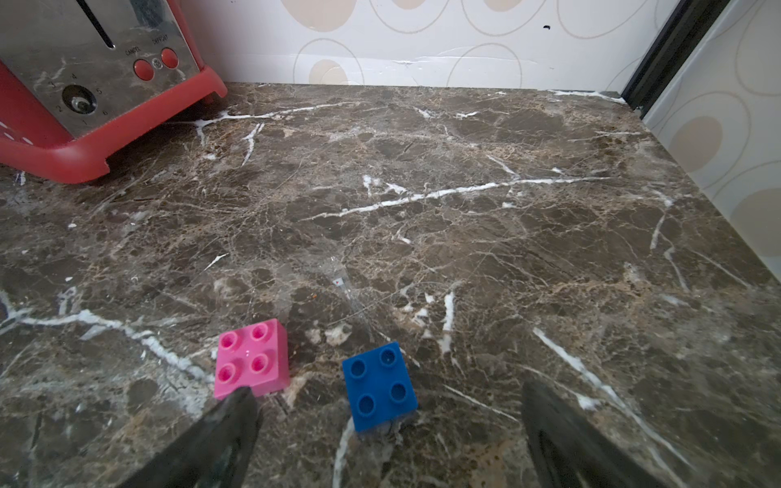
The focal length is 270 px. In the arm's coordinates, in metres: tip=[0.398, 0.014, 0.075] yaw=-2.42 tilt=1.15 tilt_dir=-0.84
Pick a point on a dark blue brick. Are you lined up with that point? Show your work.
Dark blue brick: pixel (378, 386)
Where the gripper would land, going straight down: (391, 421)
Offset right in the image ≈ -0.007 m
Offset up in the image ≈ 0.014 m
Image right, in the arm's axes = (cos(yaw), sin(yaw)) = (cos(-2.42), sin(-2.42)) = (-0.751, -0.661)
Image up, in the arm's axes = (-sin(yaw), cos(yaw)) = (0.661, -0.751)
Move = offset right · image right + offset up · image up = -0.007 · (-0.751, -0.661) + 0.014 · (0.661, -0.751) = (0.015, -0.006) m
Goal = tip + move = (0.398, 0.014) + (0.015, -0.006) = (0.413, 0.008) m
Length of the move = √(0.015² + (-0.006)²) = 0.016 m
Lined up (within 0.02 m)? 0.016 < 0.02, so yes
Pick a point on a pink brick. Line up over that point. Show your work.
Pink brick: pixel (252, 358)
Where the gripper would land, going straight down: (391, 421)
Offset right in the image ≈ -0.073 m
Offset up in the image ≈ 0.024 m
Image right, in the arm's axes = (cos(yaw), sin(yaw)) = (cos(-2.42), sin(-2.42)) = (-0.751, -0.661)
Image up, in the arm's axes = (-sin(yaw), cos(yaw)) = (0.661, -0.751)
Move = offset right · image right + offset up · image up = -0.073 · (-0.751, -0.661) + 0.024 · (0.661, -0.751) = (0.071, 0.030) m
Goal = tip + move = (0.398, 0.014) + (0.071, 0.030) = (0.469, 0.044) m
Length of the move = √(0.071² + 0.030²) = 0.077 m
Lined up to begin with (within 0.02 m)? 0.077 ≥ 0.02, so no
